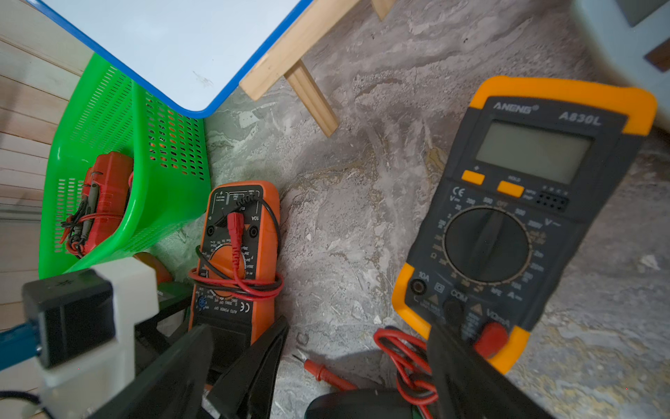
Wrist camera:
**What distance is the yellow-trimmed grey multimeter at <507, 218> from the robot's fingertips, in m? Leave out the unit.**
0.108

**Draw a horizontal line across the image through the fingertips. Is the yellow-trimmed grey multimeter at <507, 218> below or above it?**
above

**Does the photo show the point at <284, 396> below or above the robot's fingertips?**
below

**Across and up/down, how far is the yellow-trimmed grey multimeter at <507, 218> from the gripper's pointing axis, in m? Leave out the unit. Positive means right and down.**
(0.095, -0.029)

